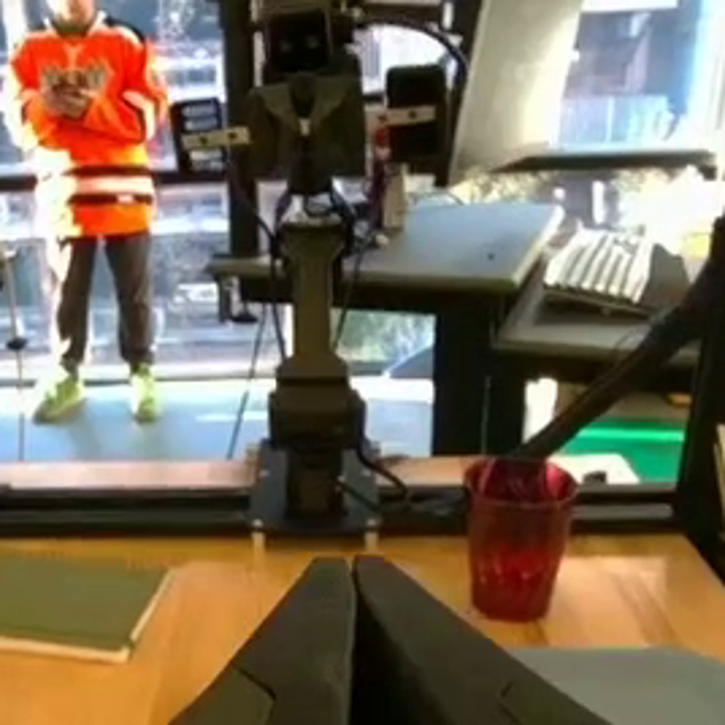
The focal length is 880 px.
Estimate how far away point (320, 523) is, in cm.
85.3
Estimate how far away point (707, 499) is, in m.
0.80
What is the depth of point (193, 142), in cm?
60.6
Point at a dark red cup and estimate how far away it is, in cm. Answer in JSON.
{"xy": [520, 490], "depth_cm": 74.7}
